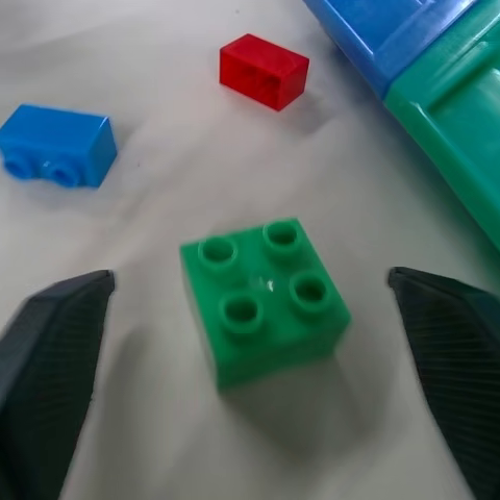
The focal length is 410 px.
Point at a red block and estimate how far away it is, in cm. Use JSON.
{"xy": [258, 68], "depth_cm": 16.8}
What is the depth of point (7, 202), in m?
0.14
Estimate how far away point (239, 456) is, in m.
0.10
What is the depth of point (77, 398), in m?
0.08
